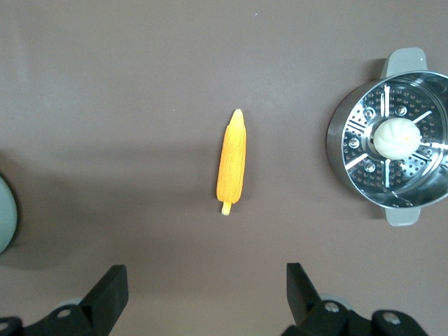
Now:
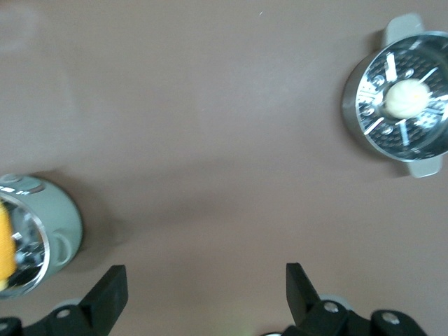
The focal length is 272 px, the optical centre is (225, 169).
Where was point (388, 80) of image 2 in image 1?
[381, 114]
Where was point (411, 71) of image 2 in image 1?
[406, 109]
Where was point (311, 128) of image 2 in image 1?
[290, 151]
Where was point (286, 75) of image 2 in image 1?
[273, 89]
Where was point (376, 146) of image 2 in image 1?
[355, 184]
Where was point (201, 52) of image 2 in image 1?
[182, 45]
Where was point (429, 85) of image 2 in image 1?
[421, 127]
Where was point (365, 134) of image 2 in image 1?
[346, 169]
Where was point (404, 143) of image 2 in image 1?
[386, 185]
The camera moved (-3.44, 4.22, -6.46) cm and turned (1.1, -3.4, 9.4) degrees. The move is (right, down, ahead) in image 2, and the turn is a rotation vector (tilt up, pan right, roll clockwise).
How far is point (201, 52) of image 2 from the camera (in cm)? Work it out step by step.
Same point in image 1: (182, 45)
Lens distortion: small
With the camera's turn undone = (182, 45) rotated by (-1.1, 3.4, -9.4) degrees = (180, 60)
Parallax in x = 180 - 201 = -21 px
Pixels from centre = 180 - 225 = -45 px
Depth = (focal length * move right - pixels from centre * move ahead) / parallax = (272 * (-3.44) - (-45) * (-6.46)) / (-21) = (-935.68 - 290.7) / (-21) = -1226.38 / (-21) = 58.4 cm
